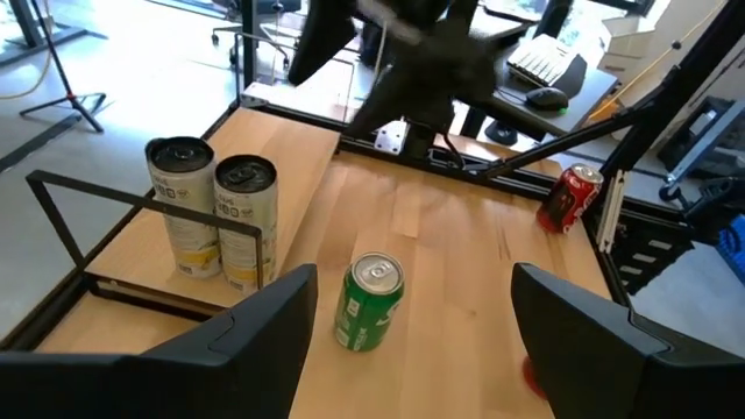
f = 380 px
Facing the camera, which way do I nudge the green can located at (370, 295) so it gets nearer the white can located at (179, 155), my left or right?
Right
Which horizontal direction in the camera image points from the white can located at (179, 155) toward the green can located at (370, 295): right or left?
Right
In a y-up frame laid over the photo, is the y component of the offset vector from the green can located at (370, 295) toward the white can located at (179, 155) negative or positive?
Positive
